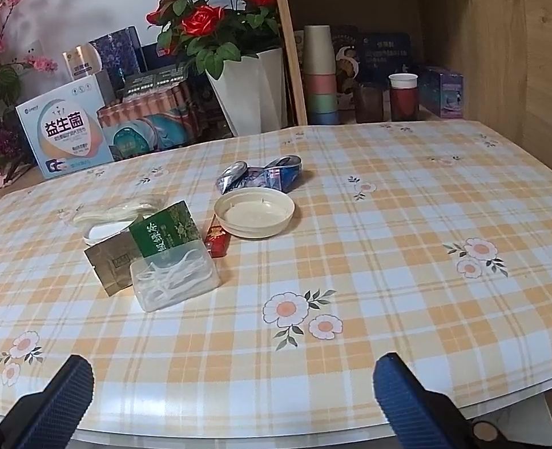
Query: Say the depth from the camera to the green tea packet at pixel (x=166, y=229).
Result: In camera coordinates, the green tea packet at pixel (x=166, y=229) has a depth of 34.4 cm.
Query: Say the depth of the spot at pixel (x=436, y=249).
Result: In camera coordinates, the spot at pixel (x=436, y=249) has a depth of 33.0 cm.
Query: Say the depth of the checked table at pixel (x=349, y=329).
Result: In camera coordinates, the checked table at pixel (x=349, y=329) has a depth of 26.2 cm.
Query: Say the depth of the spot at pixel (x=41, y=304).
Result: In camera coordinates, the spot at pixel (x=41, y=304) has a depth of 32.8 cm.
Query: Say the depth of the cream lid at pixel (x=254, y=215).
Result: In camera coordinates, the cream lid at pixel (x=254, y=215) has a depth of 41.6 cm.
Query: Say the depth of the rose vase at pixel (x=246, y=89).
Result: In camera coordinates, the rose vase at pixel (x=246, y=89) has a depth of 67.7 cm.
